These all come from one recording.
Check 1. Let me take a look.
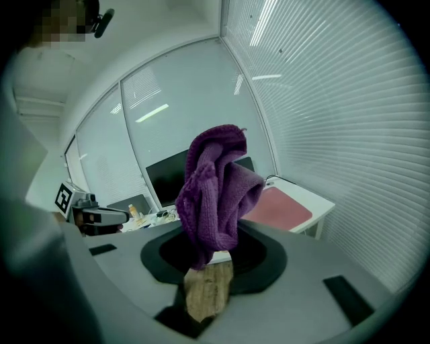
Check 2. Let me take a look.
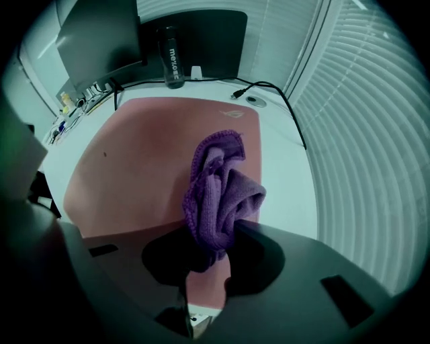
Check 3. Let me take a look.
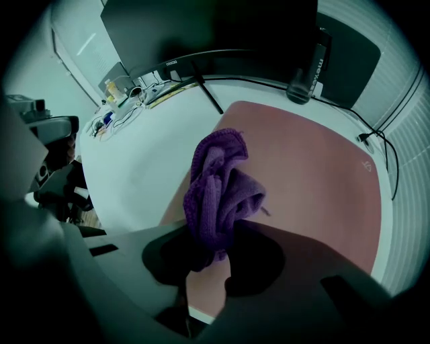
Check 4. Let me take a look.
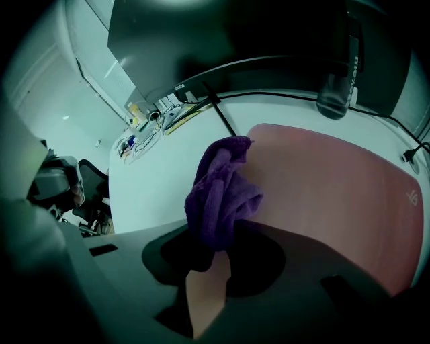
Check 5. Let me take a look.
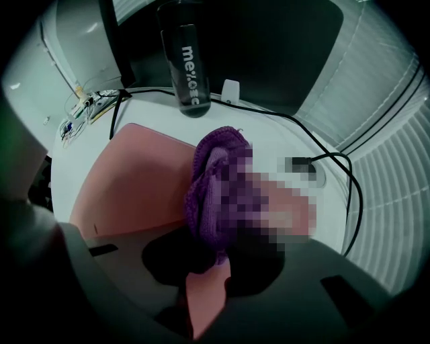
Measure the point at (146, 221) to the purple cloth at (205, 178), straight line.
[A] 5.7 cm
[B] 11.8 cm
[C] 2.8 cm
B
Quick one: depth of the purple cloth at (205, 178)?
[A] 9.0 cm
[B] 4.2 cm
A
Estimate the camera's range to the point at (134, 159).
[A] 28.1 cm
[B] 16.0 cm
B
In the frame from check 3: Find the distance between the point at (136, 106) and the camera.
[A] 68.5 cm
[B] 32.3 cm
B
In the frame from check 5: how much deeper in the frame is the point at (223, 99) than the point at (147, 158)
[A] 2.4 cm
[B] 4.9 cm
B
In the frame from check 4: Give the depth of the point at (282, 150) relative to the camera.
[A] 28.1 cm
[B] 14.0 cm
B
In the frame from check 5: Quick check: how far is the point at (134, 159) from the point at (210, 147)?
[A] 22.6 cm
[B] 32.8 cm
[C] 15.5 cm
C
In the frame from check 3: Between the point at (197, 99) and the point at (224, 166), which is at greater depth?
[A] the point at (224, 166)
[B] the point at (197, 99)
B
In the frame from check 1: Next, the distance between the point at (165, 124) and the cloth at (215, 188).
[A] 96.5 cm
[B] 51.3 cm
A
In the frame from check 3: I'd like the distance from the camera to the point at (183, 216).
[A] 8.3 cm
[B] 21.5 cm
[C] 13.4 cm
C
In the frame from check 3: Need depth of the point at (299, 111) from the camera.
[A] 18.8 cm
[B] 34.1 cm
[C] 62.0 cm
A
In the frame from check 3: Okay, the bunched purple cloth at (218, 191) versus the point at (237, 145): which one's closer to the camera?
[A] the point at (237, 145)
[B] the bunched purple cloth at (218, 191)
B
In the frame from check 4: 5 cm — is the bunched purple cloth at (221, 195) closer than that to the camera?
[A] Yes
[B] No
B
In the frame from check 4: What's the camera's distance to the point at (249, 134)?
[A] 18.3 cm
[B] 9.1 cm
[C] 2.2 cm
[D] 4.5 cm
A
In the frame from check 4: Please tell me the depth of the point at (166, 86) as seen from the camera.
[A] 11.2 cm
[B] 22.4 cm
B
